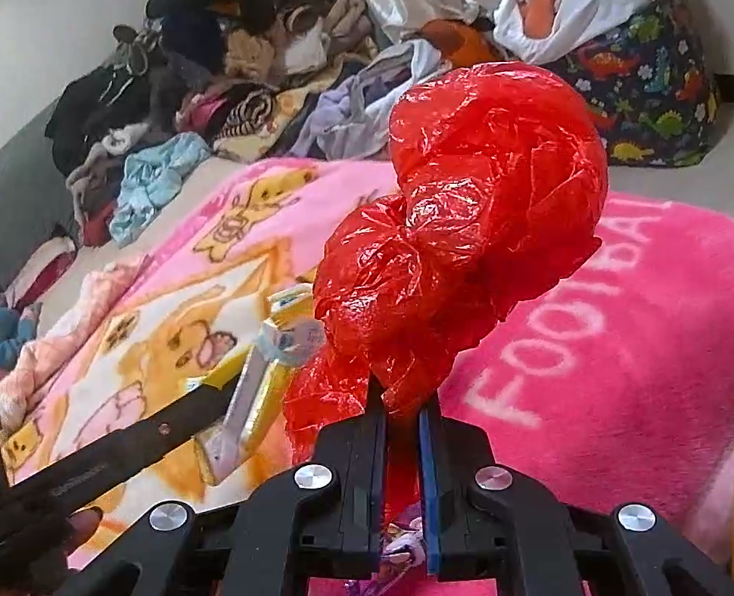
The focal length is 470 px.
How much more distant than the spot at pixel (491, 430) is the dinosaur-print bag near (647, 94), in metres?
0.609 m
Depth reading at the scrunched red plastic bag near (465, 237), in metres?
0.094 m
